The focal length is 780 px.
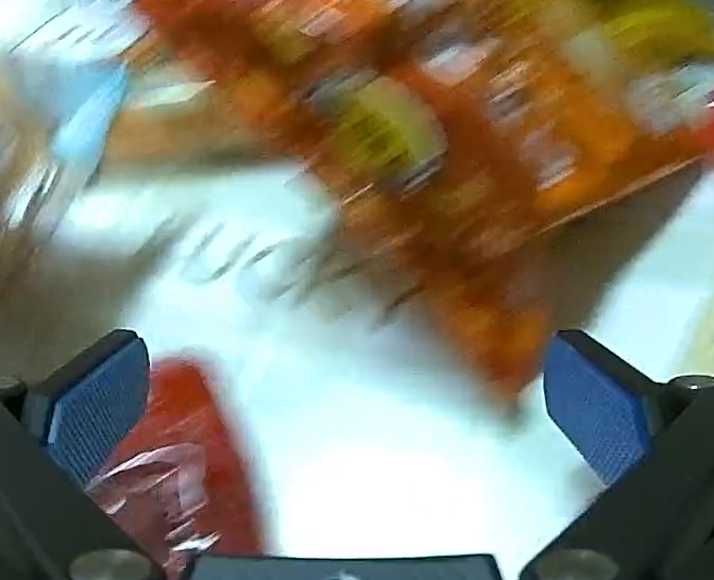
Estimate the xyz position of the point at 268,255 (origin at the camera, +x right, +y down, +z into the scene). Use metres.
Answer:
(-0.027, -0.010, 0.244)

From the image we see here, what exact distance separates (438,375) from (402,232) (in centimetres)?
4.5

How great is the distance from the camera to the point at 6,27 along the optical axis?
357mm

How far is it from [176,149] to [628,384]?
0.208 meters

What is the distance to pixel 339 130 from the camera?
0.598ft

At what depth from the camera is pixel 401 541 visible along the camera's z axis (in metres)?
0.184

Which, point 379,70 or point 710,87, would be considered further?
point 710,87

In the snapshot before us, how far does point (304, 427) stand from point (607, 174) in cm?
10.3

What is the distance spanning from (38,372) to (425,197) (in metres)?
0.131

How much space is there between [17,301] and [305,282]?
0.098 metres

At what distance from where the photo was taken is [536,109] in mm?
191

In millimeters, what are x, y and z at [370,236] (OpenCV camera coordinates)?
(3, -12, 185)

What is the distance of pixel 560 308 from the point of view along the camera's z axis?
212 mm

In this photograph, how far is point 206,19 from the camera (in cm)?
18.5

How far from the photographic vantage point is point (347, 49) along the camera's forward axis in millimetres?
180

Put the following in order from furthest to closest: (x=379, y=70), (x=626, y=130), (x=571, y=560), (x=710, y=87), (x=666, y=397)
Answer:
(x=710, y=87) > (x=626, y=130) > (x=379, y=70) > (x=666, y=397) > (x=571, y=560)

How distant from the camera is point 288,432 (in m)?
0.207

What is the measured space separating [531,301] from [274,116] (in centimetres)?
7.9

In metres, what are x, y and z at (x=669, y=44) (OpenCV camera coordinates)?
(0.112, -0.084, 0.256)

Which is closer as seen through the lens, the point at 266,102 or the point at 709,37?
the point at 266,102

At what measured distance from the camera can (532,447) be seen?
0.193 metres

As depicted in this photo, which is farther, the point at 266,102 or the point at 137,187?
the point at 137,187

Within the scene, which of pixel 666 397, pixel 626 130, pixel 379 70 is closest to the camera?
pixel 666 397
